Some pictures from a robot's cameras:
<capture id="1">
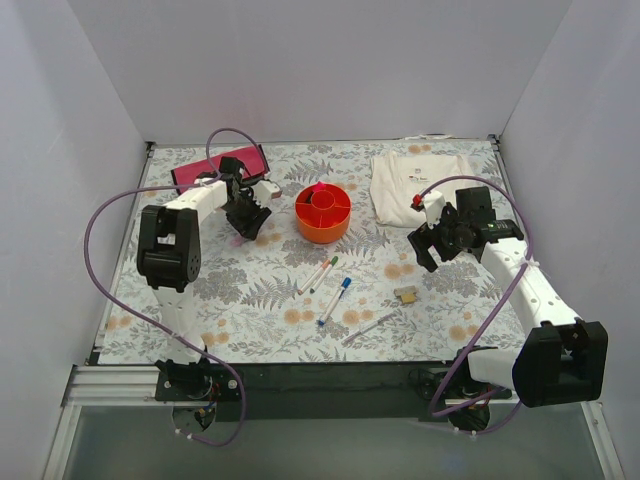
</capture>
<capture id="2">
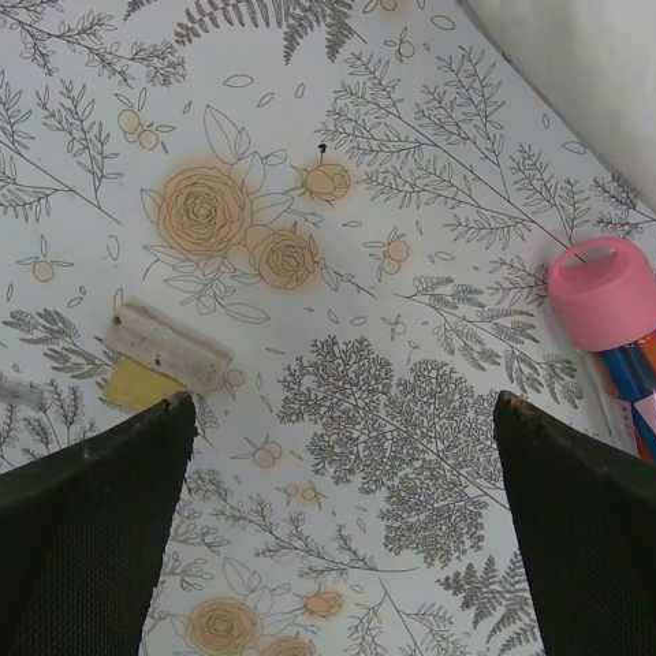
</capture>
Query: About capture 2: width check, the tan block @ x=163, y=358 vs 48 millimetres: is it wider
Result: No.
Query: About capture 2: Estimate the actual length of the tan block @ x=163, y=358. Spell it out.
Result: Fifty-six millimetres.
